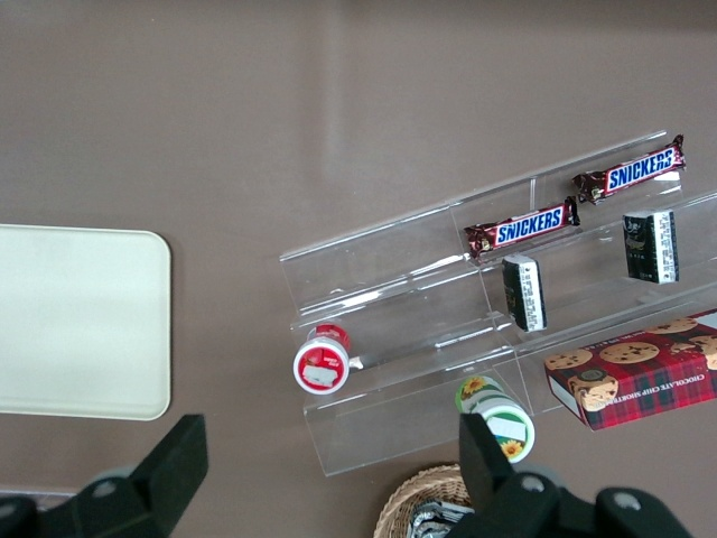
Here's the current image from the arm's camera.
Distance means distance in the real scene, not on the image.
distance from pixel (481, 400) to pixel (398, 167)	318 mm
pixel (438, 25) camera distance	556 mm
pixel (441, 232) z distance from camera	575 mm
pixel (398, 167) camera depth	572 mm
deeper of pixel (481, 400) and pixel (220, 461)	pixel (220, 461)
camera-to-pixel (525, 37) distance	557 mm
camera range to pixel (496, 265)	559 mm
